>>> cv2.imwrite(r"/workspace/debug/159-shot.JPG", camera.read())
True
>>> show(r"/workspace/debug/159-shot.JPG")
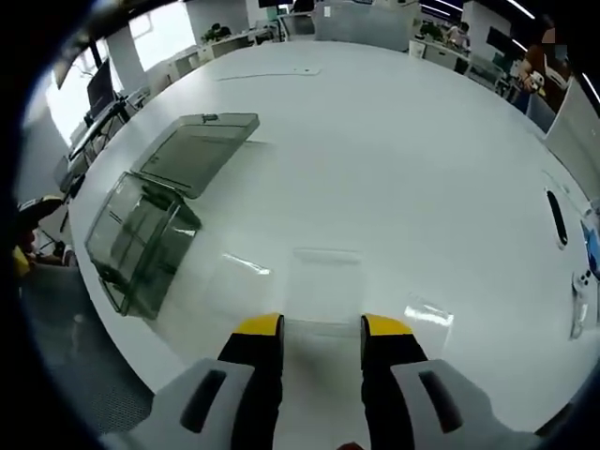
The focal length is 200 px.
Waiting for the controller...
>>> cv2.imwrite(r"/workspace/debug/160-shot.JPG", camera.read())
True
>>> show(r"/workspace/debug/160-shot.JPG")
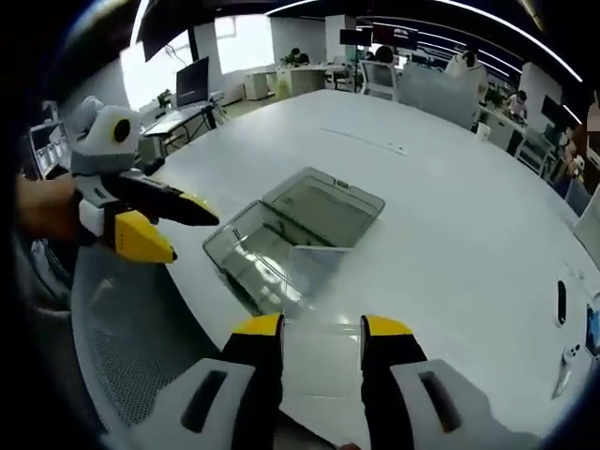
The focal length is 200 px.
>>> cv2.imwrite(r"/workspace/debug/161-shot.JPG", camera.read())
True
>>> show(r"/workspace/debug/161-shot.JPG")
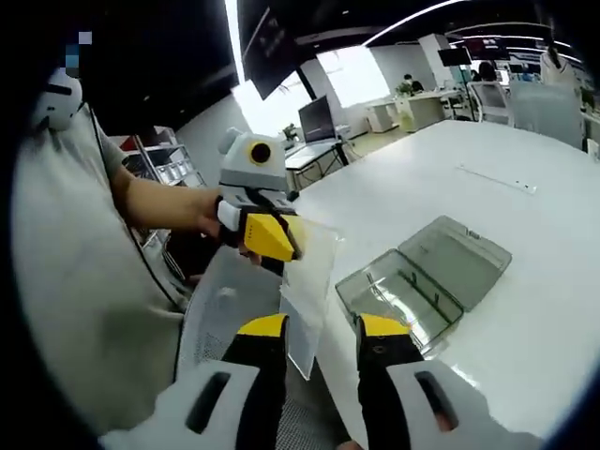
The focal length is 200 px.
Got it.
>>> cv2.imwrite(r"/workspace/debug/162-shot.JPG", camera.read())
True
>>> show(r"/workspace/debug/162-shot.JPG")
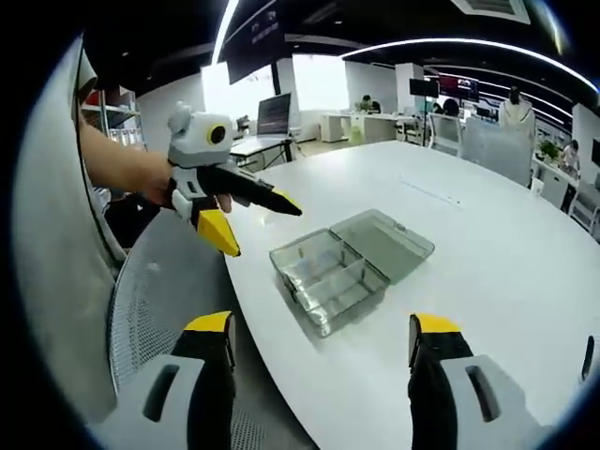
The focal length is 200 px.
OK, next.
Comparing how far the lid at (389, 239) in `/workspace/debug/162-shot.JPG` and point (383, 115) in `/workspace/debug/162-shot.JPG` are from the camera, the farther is point (383, 115) in `/workspace/debug/162-shot.JPG`.
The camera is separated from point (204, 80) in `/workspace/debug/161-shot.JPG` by 233.5 centimeters.
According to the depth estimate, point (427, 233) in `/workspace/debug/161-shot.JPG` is 30.9 centimeters from the camera.
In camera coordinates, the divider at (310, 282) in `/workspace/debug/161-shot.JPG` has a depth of 11.2 centimeters.
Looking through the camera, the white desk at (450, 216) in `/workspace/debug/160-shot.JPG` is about 32.4 centimeters away.
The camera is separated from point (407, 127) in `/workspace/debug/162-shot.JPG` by 360.5 centimeters.
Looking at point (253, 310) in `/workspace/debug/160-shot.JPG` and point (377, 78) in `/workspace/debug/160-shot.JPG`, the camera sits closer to point (253, 310) in `/workspace/debug/160-shot.JPG`.
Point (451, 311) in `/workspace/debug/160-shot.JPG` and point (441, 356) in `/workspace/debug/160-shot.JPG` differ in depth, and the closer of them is point (441, 356) in `/workspace/debug/160-shot.JPG`.
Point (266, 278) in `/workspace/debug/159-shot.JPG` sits 14.5 centimeters from the camera.
